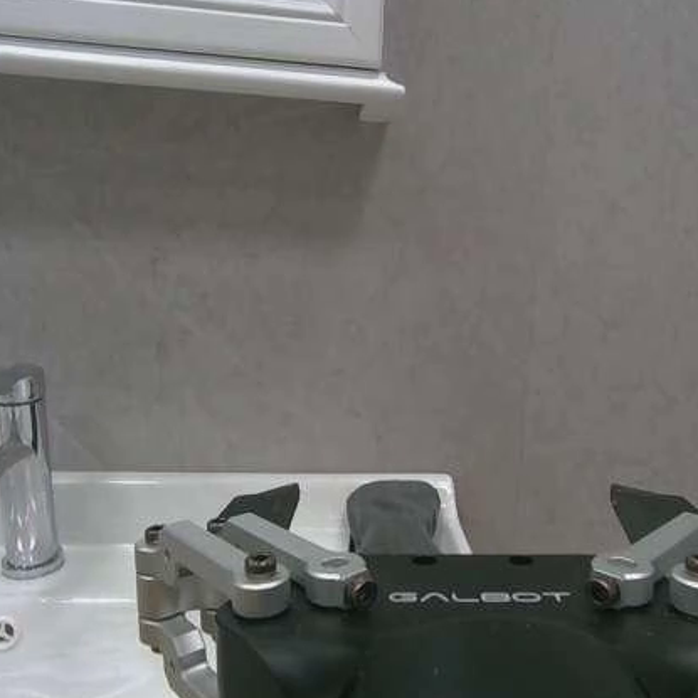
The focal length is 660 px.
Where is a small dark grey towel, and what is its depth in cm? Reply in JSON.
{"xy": [392, 517], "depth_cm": 60.4}
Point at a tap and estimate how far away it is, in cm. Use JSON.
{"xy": [15, 468], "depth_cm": 55.2}
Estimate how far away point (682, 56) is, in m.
0.663
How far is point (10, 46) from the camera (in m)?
0.475
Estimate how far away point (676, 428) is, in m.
0.739
